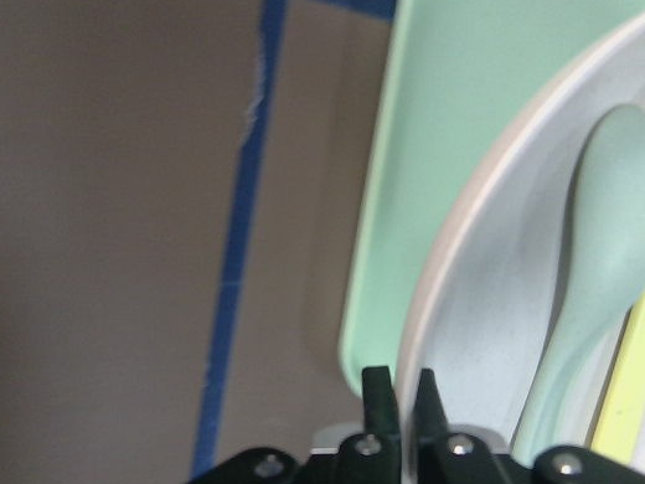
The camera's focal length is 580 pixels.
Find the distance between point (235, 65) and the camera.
0.229 metres
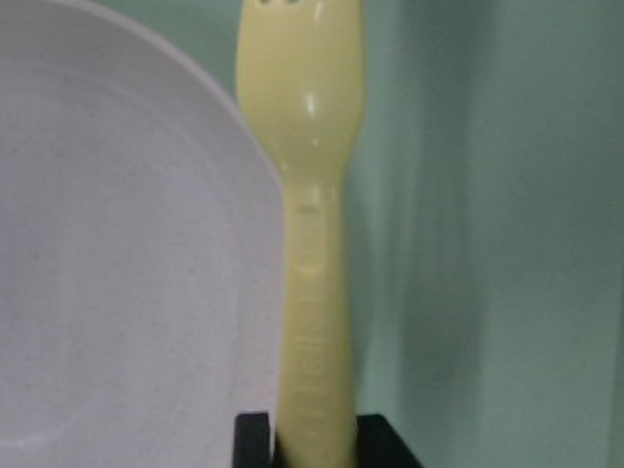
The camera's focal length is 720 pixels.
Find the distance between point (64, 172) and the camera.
0.214 metres
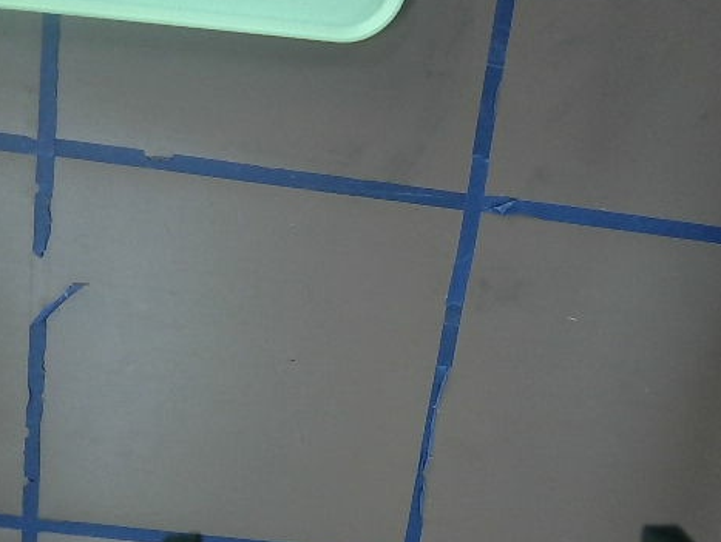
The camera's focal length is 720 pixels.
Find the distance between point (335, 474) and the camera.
0.446 metres
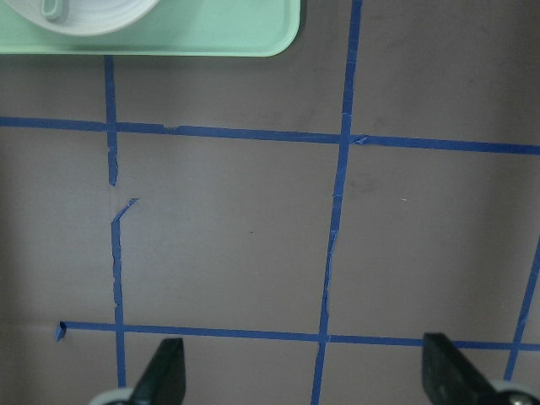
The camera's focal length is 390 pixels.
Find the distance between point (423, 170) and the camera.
0.417 metres
